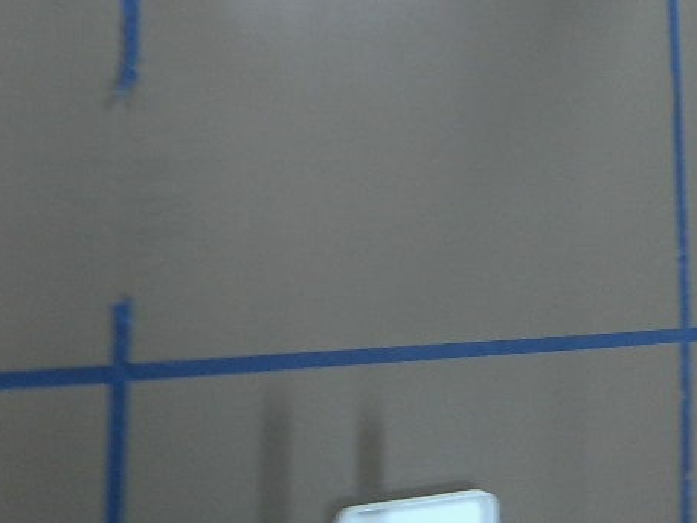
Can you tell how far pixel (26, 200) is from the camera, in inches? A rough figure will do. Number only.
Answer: 14
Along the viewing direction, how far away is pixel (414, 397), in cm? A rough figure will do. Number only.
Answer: 46
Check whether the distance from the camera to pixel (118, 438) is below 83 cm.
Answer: yep
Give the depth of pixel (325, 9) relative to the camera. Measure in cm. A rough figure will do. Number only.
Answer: 39
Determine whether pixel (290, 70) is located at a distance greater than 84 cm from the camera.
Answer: nope
